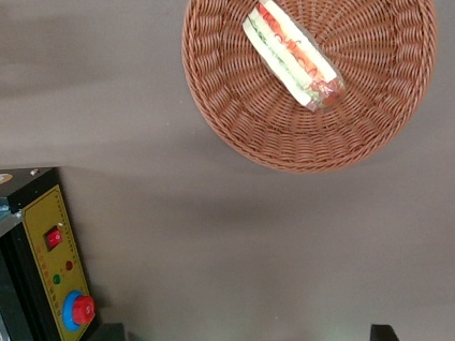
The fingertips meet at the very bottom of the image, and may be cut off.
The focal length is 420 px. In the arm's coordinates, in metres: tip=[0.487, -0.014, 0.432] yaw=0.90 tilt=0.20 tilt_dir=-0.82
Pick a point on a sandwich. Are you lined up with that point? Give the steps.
Sandwich: at (292, 52)
Going straight down, the gripper lands at: (279, 125)
Error right in the image ≈ 0.016 m
Error up in the image ≈ 0.096 m
Image right, in the arm's axes = (cos(yaw), sin(yaw)) = (cos(0.90), sin(0.90)) = (0.622, 0.783)
Image up, in the arm's axes = (-sin(yaw), cos(yaw)) = (-0.783, 0.622)
Move = error right × image right + error up × image up = 0.016 × (0.622, 0.783) + 0.096 × (-0.783, 0.622) = (-0.065, 0.072) m
New position = tip + move = (0.487, -0.014) + (-0.065, 0.072) = (0.422, 0.058) m
Distance to move = √((-0.065)² + 0.072²) = 0.097 m
Lined up (within 0.02 m)? 0.097 ≥ 0.02, so no
